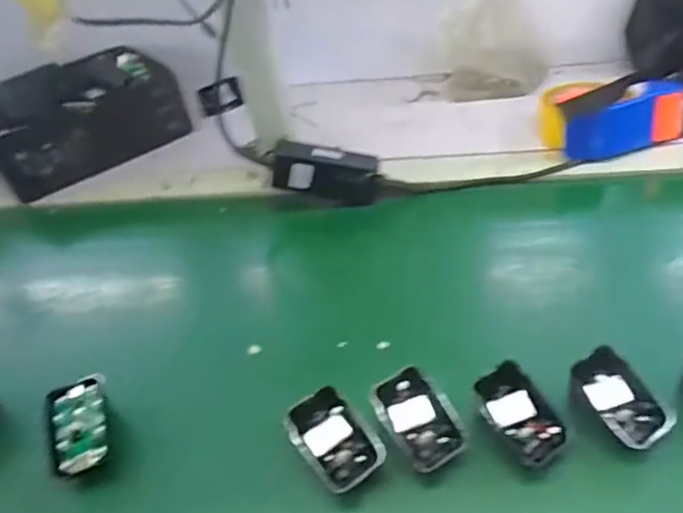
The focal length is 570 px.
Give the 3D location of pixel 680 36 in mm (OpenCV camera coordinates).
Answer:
(477, -309, 746)

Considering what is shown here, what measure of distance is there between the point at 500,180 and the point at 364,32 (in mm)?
244

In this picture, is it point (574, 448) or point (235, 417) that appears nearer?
point (574, 448)

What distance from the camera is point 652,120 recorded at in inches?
24.42

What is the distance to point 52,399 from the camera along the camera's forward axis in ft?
1.554

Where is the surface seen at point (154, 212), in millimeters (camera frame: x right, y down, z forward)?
(-257, -63, 824)

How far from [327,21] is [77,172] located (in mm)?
405

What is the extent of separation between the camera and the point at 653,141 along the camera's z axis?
0.632 m

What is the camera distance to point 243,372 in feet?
2.503

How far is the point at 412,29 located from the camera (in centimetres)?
71.0

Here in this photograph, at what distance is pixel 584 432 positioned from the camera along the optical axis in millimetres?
406

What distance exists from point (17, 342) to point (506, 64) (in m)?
0.798

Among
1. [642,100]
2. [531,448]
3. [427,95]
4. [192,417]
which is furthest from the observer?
[427,95]

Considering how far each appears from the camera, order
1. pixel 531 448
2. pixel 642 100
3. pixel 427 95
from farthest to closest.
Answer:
pixel 427 95
pixel 642 100
pixel 531 448

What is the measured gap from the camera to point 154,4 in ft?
3.112

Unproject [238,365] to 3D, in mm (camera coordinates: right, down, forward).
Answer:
(-128, 136, 758)

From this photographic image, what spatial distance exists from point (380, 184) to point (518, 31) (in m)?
0.332

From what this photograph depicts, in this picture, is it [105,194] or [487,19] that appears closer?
[487,19]

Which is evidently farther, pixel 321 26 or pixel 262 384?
pixel 262 384

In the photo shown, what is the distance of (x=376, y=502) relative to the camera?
0.410 meters

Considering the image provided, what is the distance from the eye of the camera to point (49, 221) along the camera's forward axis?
76.3 cm

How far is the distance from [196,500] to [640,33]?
0.850 metres

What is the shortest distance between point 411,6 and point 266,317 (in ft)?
1.424
